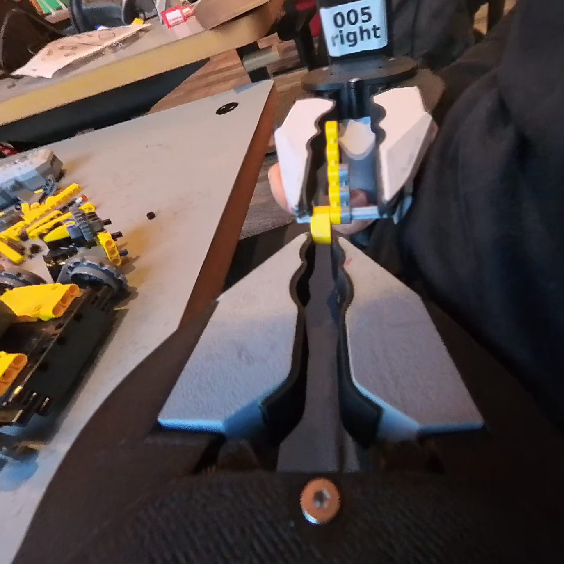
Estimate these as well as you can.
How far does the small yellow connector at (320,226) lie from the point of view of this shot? 13.1 centimetres
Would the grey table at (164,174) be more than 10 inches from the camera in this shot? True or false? true
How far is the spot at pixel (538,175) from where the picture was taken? 8.3 centimetres
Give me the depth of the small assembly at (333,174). 12.8 centimetres
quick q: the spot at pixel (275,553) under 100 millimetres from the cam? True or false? true
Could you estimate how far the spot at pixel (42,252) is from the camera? 36.9 centimetres
